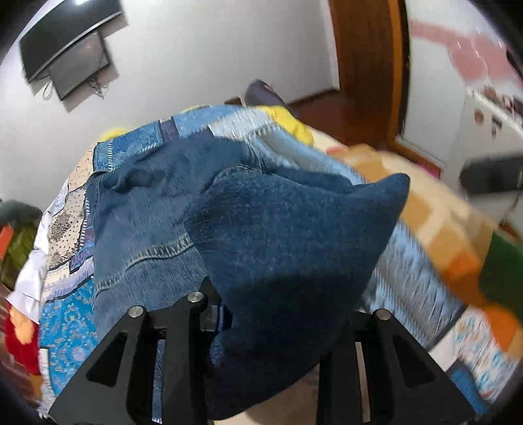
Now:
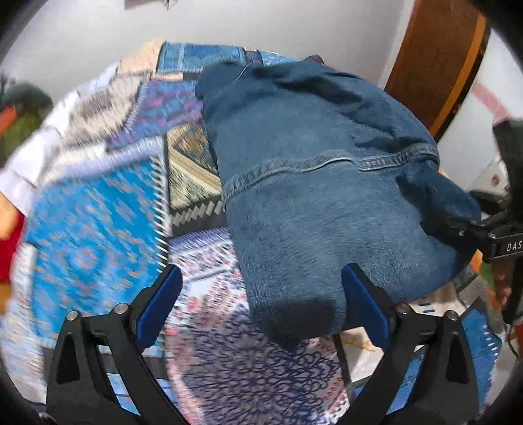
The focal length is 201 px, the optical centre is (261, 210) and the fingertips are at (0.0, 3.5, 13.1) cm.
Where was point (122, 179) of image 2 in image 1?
[81, 294]
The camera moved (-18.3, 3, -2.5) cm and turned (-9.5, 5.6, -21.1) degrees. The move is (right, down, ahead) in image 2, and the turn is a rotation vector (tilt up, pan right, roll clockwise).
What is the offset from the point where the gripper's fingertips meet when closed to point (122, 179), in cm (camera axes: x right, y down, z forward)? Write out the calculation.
Same point in image 1: (81, 294)
Lens distortion: too large to triangulate
Depth by eye ≈ 23.9 cm
Right of the camera ≈ -20.1 cm
Down from the camera ≈ -4.6 cm
From the fingertips = (right, down, depth) − fingertips = (-20.1, -4.6, 23.9) − (0.0, 3.5, 13.1) = (-20.1, -8.1, 10.8) cm
Between the fingers? no
